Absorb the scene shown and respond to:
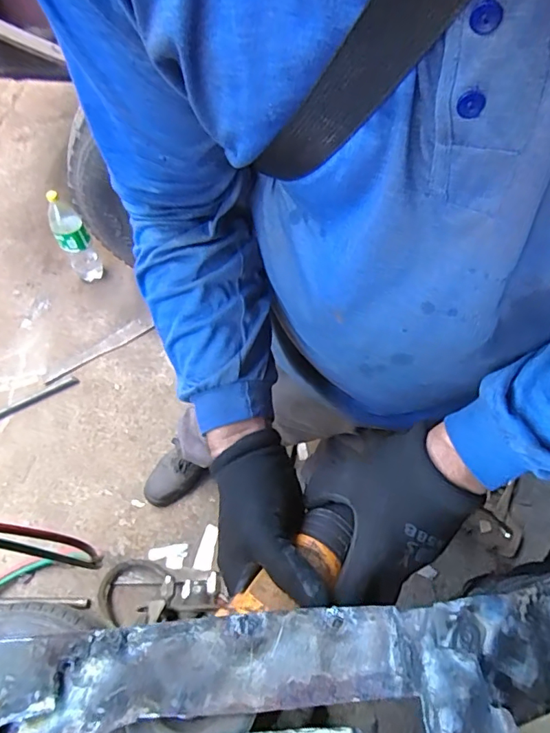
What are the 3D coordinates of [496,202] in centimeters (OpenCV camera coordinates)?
(11.1, -8.2, 23.9)

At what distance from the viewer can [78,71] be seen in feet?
0.982

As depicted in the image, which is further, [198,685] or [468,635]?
[468,635]

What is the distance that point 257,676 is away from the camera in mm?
266

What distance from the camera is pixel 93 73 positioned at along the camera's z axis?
293 millimetres

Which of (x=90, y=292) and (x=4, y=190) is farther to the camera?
(x=4, y=190)

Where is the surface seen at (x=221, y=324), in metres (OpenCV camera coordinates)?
(-0.046, -0.036, 0.406)

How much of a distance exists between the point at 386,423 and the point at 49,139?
2.389m

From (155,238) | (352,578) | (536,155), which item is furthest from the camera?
(155,238)

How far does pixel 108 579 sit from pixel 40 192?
5.390 ft

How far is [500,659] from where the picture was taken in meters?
0.299

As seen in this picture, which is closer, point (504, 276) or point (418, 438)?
point (504, 276)

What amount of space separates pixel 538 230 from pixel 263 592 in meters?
0.295

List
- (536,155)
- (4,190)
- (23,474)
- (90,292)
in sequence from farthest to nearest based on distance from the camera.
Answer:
1. (4,190)
2. (90,292)
3. (23,474)
4. (536,155)

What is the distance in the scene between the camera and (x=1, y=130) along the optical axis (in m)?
2.348

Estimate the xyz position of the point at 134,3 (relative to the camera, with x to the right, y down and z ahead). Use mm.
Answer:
(-67, -173, 227)

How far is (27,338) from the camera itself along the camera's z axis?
1.628 meters

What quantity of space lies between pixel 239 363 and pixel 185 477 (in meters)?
0.942

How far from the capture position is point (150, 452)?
139.7 cm

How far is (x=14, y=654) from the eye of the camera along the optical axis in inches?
10.00

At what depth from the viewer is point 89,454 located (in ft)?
4.600

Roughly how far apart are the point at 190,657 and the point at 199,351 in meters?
0.224

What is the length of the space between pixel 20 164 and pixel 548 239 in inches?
97.53
